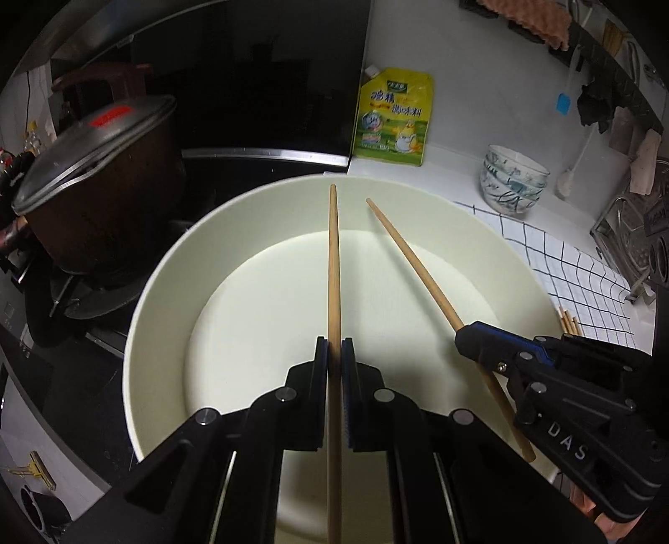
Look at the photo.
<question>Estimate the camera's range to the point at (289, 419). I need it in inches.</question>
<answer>about 2.8 in</answer>
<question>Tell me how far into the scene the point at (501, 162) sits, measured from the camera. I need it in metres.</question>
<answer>about 0.296 m</answer>
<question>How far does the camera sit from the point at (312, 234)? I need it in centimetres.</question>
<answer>about 23.8 cm</answer>
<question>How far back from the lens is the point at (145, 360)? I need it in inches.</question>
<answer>about 4.4 in</answer>
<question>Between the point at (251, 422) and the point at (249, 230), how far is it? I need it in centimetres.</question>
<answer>about 16.7 cm</answer>
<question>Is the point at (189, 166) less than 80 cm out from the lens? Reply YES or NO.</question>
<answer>YES</answer>
